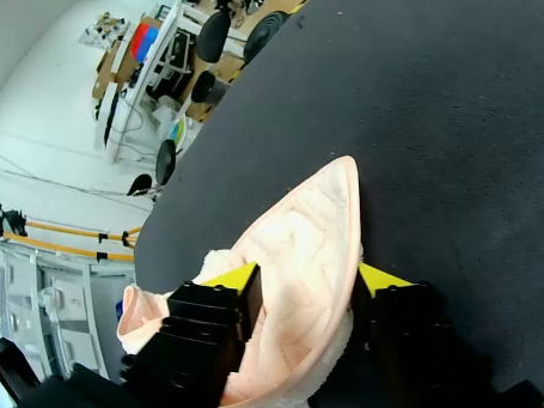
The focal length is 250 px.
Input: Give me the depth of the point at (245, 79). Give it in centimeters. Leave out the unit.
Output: 26.2
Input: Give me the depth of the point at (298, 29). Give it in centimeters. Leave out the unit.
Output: 20.3
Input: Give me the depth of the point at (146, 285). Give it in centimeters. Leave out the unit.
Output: 53.4
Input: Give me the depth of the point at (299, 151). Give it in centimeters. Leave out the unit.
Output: 18.8
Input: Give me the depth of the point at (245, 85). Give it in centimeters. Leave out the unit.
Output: 26.0
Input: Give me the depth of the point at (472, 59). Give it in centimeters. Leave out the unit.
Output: 8.8
